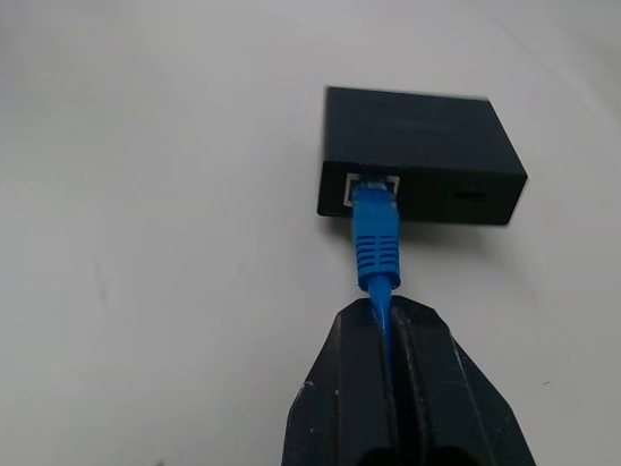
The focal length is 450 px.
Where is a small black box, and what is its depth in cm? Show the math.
Location: (443, 150)
Opposite edges: (323, 150), (522, 165)
Size in pixels = √((522 - 323)² + (165 - 150)²) = 200 px
Actual size ≈ 5.4 cm
Depth = focal length · actual size / size in pixels = 450 · 5.4 / 200 = 12.2 cm
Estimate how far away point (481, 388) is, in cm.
6.7
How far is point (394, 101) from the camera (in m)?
0.138
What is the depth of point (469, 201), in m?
0.122
